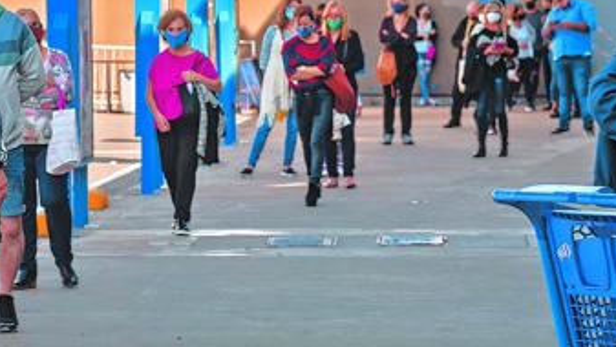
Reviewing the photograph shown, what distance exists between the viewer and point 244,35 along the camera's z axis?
40648mm

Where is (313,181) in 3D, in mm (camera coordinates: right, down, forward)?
(47, 71, 18942)

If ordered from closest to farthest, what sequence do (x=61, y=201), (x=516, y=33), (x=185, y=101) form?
(x=61, y=201) → (x=185, y=101) → (x=516, y=33)

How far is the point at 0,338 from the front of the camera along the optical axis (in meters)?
11.4

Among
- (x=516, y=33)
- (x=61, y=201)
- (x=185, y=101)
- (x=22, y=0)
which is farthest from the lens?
(x=22, y=0)

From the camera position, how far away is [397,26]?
101 ft

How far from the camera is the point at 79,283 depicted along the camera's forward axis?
13665 mm

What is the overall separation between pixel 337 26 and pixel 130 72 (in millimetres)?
11697

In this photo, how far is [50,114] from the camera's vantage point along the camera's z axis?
41.4 feet

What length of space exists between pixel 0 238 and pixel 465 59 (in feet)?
47.6

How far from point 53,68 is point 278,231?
3.60 m

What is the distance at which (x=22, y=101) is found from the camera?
11805mm

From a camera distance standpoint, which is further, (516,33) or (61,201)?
(516,33)

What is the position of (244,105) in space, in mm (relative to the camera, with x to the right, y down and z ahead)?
(-1040, -1114, 35897)

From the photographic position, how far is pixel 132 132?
3049 cm

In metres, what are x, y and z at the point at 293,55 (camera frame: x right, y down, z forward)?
(-0.13, -1.06, 19.78)

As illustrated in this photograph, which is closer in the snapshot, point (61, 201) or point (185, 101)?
point (61, 201)

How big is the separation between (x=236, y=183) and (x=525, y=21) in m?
14.4

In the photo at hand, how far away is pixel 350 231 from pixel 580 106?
1529 cm

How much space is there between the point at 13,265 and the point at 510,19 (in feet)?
66.0

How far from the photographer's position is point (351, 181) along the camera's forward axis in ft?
68.0

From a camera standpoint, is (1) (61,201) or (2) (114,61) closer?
(1) (61,201)

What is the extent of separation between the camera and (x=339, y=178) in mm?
21533
